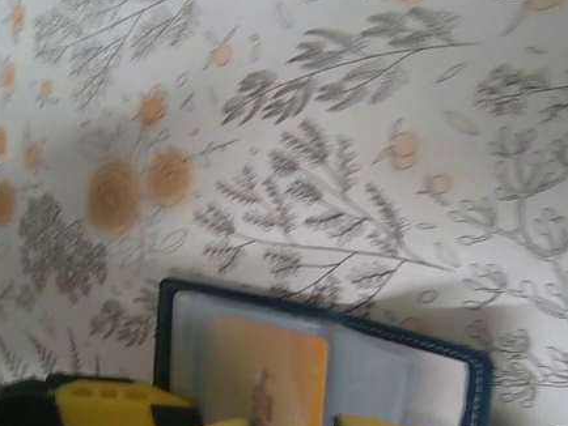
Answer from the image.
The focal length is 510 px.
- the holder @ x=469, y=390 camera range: 0.16 m
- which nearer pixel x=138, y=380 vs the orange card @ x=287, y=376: the orange card @ x=287, y=376
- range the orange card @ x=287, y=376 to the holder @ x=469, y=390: 0.07 m
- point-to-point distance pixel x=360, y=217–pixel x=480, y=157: 0.05 m
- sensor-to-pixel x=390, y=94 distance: 0.20 m
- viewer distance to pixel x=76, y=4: 0.30 m
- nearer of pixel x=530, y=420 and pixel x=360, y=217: pixel x=530, y=420
